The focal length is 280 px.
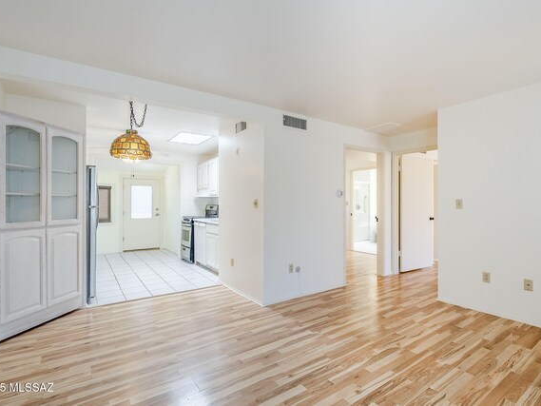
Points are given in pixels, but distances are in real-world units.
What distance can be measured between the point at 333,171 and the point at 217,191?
2388 millimetres

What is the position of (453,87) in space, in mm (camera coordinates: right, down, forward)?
(1828, -1151, 2774)

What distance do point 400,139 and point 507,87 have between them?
73.6 inches

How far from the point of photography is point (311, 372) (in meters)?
2.02

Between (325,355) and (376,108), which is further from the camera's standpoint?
(376,108)

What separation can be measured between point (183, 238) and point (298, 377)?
14.9 feet

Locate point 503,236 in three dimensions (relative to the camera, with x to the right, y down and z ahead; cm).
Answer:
(249, 36, 296)

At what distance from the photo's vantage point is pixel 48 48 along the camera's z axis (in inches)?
84.0

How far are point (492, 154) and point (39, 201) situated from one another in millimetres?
4796

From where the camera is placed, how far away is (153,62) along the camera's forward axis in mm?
2314

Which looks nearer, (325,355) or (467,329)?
(325,355)

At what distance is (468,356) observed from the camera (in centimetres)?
221

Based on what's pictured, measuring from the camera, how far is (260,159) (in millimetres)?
3383

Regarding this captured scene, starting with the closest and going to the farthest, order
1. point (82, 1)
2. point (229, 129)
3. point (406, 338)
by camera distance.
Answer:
point (82, 1), point (406, 338), point (229, 129)

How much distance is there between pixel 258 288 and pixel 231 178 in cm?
155

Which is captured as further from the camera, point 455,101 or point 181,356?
point 455,101

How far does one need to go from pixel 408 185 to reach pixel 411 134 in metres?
0.90

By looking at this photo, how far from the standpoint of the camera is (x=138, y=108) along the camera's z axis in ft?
11.4

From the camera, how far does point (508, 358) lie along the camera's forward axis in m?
2.16

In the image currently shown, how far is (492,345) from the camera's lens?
93.2 inches

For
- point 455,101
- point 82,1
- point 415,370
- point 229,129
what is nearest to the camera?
point 82,1

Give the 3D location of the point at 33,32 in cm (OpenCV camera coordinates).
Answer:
(-161, -116, 193)

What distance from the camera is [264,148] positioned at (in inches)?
132
